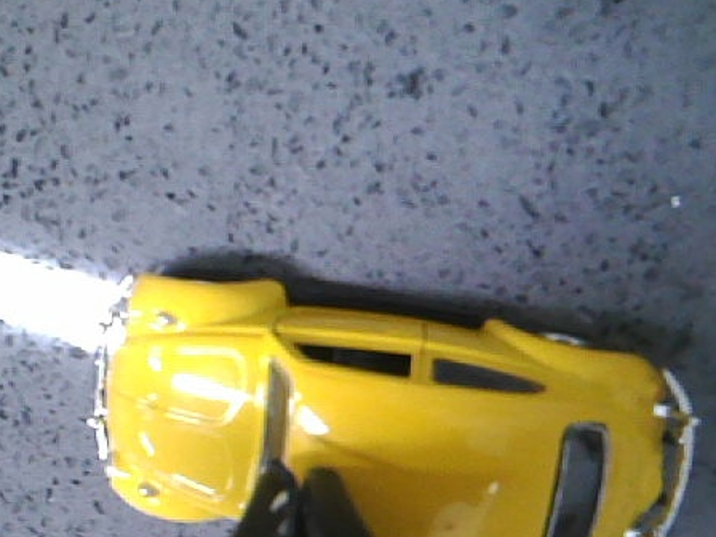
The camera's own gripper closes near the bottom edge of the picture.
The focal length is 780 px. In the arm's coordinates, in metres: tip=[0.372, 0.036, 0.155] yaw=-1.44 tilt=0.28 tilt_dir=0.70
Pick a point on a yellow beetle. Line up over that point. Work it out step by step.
Yellow beetle: at (395, 449)
Spot straight below the gripper: (341, 439)
Offset right in the image ≈ 0.012 m
Offset up in the image ≈ 0.010 m
Image right, in the arm's axes = (cos(yaw), sin(yaw)) = (cos(-1.44), sin(-1.44)) = (0.130, -0.991)
Image up, in the arm's axes = (-sin(yaw), cos(yaw)) = (0.991, 0.130)
Move = offset right × image right + offset up × image up = 0.012 × (0.130, -0.991) + 0.010 × (0.991, 0.130) = (0.011, -0.011) m
Goal = tip + move = (0.372, 0.036) + (0.011, -0.011) = (0.383, 0.025) m
Distance to move = √(0.011² + (-0.011)²) = 0.016 m
Already lined up (within 0.02 m)? 0.016 < 0.02, so yes
